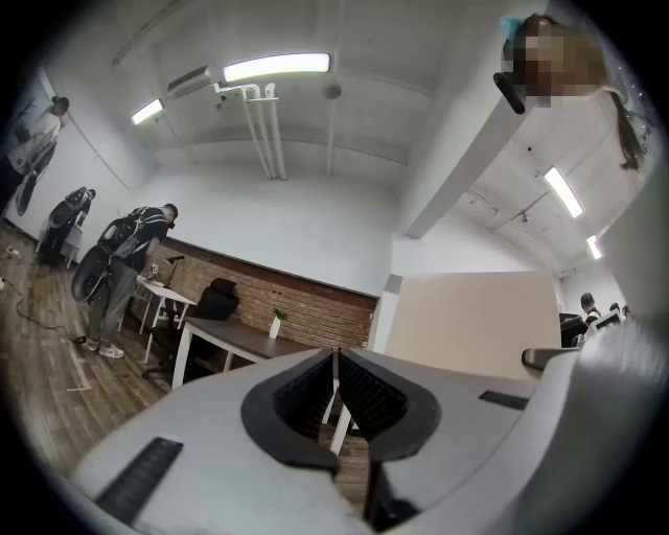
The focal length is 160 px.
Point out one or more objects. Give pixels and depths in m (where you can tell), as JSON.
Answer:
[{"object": "table", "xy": [235, 336], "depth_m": 0.910}, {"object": "board", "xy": [476, 318]}]

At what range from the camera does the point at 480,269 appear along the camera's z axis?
169.0 centimetres

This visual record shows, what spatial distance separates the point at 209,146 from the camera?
1.988 metres

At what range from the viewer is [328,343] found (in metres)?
1.574

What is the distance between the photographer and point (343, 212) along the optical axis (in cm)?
202.9

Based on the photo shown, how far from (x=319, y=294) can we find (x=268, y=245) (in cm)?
84.1

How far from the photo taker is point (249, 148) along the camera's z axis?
6.689 feet

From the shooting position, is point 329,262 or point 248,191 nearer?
point 329,262

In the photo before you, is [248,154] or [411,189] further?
[248,154]

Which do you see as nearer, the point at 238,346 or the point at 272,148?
the point at 238,346

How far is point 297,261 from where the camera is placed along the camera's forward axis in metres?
1.737

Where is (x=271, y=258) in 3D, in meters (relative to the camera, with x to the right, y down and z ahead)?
(-0.734, -0.103, 1.725)

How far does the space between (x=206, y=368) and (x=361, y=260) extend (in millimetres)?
2295

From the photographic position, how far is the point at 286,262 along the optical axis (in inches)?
67.89

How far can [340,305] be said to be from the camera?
1.729 meters

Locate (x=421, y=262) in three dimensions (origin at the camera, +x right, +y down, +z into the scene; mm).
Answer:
(937, -52, 1598)

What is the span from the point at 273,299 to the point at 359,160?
2162mm

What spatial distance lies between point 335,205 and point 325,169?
0.732m
